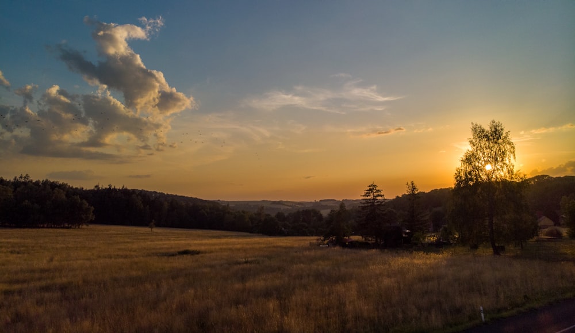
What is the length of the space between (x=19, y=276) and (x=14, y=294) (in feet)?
19.1

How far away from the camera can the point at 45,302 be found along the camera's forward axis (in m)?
14.4

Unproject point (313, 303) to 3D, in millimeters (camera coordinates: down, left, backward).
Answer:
(5780, -1076, -13344)

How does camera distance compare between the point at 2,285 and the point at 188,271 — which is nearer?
the point at 2,285

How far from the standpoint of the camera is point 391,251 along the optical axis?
143 feet

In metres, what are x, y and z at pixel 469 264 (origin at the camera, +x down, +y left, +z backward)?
(7.54, -13.95, -24.31)

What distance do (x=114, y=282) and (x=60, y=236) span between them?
52457 millimetres

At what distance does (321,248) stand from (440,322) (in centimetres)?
3758

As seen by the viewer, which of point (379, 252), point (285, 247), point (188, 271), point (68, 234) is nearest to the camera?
point (188, 271)

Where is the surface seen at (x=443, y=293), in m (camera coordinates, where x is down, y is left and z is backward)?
(5.97, -7.37, -14.98)

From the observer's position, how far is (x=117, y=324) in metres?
11.0

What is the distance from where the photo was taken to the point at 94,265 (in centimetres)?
2523

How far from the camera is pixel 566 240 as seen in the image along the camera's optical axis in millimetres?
53812

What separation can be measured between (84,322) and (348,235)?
5032 cm

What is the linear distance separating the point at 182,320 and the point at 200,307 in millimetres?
1849

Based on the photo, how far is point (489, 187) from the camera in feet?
115

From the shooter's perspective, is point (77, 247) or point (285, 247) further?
point (285, 247)

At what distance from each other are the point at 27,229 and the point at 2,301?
264 feet

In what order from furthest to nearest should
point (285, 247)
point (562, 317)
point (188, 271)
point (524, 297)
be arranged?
point (285, 247)
point (188, 271)
point (524, 297)
point (562, 317)

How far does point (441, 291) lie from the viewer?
49.8 feet

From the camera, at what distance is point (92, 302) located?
1417 centimetres

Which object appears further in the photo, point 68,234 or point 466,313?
point 68,234

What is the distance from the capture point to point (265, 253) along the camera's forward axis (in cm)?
3756
